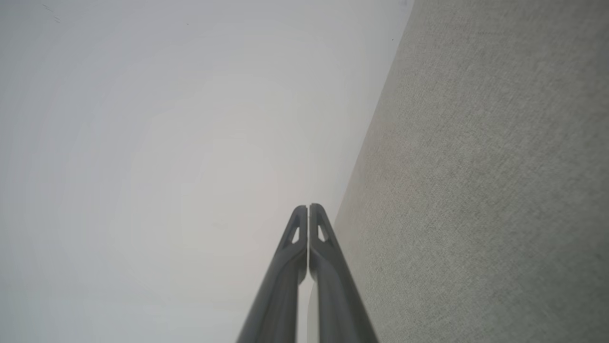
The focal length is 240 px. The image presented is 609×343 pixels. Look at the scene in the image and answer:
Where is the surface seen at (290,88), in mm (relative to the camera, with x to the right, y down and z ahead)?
(-32, -186, 527)

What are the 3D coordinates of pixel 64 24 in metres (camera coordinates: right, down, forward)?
(-0.448, -0.274, 0.404)

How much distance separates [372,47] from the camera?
0.516 metres

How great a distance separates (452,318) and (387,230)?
111 mm

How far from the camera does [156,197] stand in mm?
595

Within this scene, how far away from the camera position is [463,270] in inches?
6.50

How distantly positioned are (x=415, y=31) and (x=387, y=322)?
347 millimetres

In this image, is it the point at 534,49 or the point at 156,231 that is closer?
the point at 534,49

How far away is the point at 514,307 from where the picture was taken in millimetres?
130

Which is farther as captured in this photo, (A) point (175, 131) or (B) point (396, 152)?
(A) point (175, 131)

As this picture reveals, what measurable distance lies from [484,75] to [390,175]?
0.140 m

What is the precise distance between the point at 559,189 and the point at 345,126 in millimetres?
498

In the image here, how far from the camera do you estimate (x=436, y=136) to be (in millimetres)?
212

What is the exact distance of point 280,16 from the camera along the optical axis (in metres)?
0.476

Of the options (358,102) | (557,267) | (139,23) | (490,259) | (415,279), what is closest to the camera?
(557,267)

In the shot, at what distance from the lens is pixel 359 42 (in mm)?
514

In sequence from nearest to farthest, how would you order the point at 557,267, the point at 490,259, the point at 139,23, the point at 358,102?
the point at 557,267 < the point at 490,259 < the point at 139,23 < the point at 358,102

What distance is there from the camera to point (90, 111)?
0.477m

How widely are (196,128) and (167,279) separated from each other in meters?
0.511

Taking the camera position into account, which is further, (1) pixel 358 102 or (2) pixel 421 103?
(1) pixel 358 102

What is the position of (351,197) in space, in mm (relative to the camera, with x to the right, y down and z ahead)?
(84, 47, 423)

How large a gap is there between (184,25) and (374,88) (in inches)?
16.71

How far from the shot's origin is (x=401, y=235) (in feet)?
0.798
